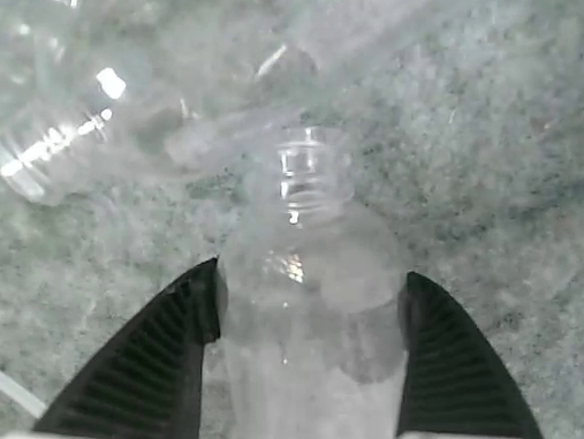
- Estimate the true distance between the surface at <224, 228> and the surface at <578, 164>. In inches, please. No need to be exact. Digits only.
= 4
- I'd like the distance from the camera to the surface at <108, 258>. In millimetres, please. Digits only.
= 145
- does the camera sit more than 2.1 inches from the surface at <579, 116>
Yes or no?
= yes
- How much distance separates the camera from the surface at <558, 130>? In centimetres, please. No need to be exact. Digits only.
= 13
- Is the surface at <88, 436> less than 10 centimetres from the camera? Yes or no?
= yes
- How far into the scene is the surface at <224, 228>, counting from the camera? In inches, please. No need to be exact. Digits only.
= 6
